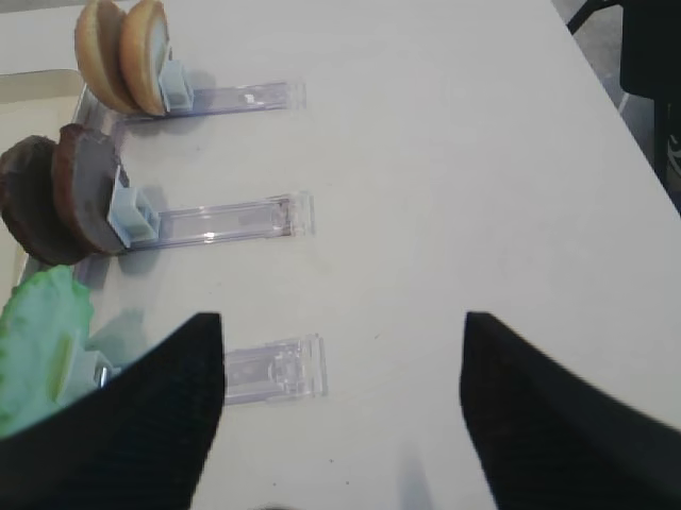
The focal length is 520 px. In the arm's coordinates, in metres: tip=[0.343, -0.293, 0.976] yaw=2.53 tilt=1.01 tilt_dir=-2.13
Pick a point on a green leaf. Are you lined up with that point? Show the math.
Green leaf: pixel (43, 340)
Where the gripper would land if lowered straight down: (367, 502)
Offset right in the image ≈ -0.164 m
Offset up in the image ≈ 0.065 m
Image right, in the arm's axes = (cos(yaw), sin(yaw)) = (cos(2.53), sin(2.53)) = (-0.819, 0.574)
Image up, in the arm's axes = (-sin(yaw), cos(yaw)) = (-0.574, -0.819)
Move = offset right × image right + offset up × image up = -0.164 × (-0.819, 0.574) + 0.065 × (-0.574, -0.819) = (0.097, -0.147) m
Goal = tip + move = (0.343, -0.293) + (0.097, -0.147) = (0.440, -0.440) m
Length of the move = √(0.097² + (-0.147)²) = 0.176 m
Lined up (within 0.02 m)? 0.176 ≥ 0.02, so no
